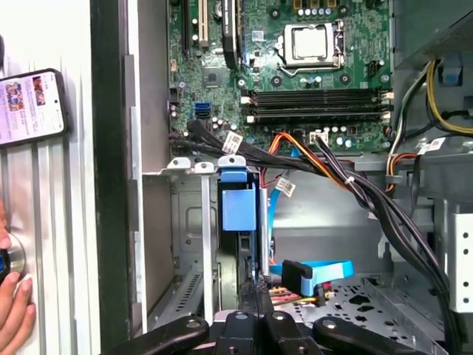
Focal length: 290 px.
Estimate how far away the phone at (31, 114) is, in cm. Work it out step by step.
Real size ≈ 7.6 cm
Edge pixels: (24, 74), (36, 138)
Apparent size = sqrt((36 - 24)^2 + (138 - 74)^2) = 65 px
Distance = focal length * real size / apparent size = 290 * 7.6 / 65 = 33.9 cm
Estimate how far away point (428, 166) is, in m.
0.251
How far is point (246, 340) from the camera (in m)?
0.093
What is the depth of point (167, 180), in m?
0.324
